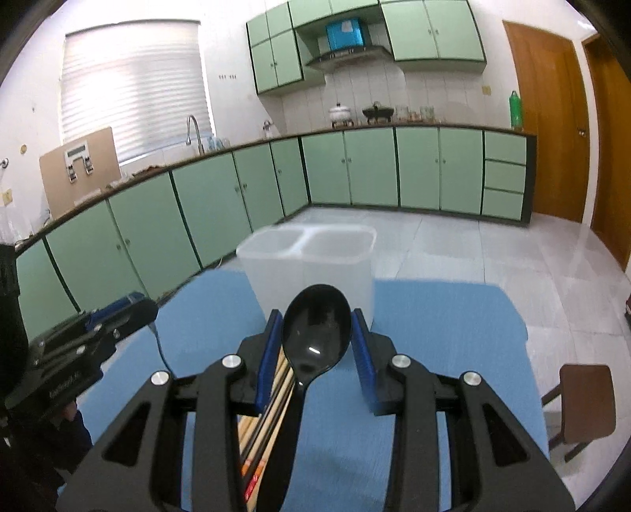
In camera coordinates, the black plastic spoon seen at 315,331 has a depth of 0.105 meters.
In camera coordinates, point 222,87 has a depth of 1.791 meters.
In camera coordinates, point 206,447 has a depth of 0.041 meters.
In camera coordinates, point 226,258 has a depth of 1.669 meters.
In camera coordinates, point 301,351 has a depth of 0.101 meters.
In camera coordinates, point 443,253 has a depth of 1.322 meters.
